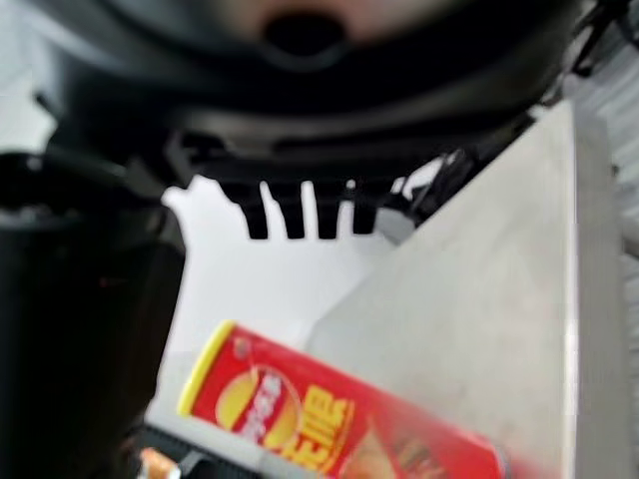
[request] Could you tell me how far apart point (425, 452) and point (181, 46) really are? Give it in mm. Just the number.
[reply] 229
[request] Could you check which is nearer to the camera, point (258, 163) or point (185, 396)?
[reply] point (258, 163)
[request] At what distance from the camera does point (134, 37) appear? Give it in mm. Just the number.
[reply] 42
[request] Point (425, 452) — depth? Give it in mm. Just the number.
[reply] 187
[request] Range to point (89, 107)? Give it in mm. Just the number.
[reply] 51
